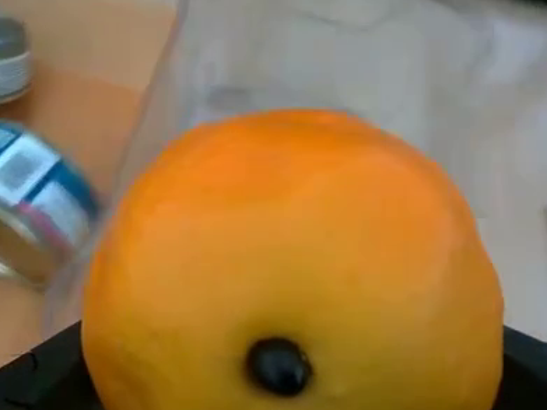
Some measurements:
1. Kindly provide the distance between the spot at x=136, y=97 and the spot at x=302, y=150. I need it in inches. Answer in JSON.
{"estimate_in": 11.2}
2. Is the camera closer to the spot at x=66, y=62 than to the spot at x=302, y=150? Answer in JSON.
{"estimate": false}
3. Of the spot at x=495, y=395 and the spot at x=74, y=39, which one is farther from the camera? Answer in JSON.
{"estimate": "spot at x=74, y=39"}
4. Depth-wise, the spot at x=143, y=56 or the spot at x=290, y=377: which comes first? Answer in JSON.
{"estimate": "spot at x=290, y=377"}
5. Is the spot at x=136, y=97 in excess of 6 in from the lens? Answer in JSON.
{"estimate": true}
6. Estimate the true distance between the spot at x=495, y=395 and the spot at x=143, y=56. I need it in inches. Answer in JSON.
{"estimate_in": 11.7}
